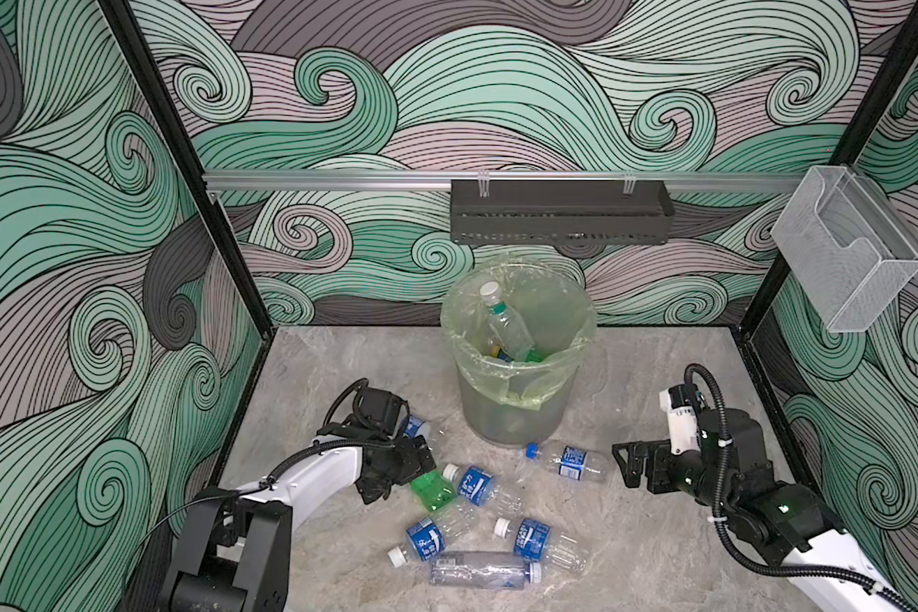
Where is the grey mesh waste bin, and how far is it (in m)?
(495, 418), 0.965 m
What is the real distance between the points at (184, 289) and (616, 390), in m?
0.893
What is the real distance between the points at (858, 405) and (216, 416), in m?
1.253
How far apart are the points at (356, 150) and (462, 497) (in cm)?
66.7
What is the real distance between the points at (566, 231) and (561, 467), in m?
0.433
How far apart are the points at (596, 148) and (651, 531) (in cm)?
70.5
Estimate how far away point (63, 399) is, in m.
0.683
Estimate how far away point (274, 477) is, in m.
0.517
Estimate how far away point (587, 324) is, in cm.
85.2
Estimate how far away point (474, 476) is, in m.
0.912
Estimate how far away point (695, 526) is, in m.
0.913
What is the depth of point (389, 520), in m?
0.931
